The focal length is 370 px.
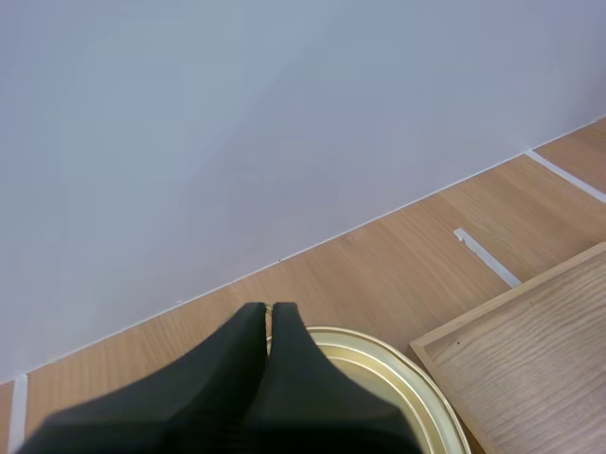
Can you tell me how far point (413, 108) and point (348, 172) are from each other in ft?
0.267

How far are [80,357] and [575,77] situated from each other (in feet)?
1.959

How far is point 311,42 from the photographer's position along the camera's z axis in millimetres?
245

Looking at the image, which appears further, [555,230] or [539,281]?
[555,230]

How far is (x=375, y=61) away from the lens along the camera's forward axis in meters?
0.279

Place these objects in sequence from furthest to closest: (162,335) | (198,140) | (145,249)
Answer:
(162,335), (145,249), (198,140)

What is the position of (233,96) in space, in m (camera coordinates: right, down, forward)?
(-0.051, -0.087, 0.247)

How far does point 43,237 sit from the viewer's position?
0.253 meters

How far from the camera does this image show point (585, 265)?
1.096 feet

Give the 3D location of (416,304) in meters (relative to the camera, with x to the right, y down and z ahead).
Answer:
(0.099, 0.073, 0.342)

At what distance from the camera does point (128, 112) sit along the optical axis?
22.3 centimetres

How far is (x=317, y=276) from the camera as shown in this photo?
0.377 m

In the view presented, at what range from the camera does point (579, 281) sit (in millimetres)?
328

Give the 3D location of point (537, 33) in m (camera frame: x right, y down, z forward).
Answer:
(0.211, -0.179, 0.337)

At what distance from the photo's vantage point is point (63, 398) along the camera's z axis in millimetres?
318

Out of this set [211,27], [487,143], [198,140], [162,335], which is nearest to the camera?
[211,27]

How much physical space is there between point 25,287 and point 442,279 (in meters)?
0.353

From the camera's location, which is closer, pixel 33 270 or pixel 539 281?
pixel 33 270

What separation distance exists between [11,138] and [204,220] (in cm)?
13.8

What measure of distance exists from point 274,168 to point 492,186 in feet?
0.919

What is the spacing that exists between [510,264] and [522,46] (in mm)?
206

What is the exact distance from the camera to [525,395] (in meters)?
0.270
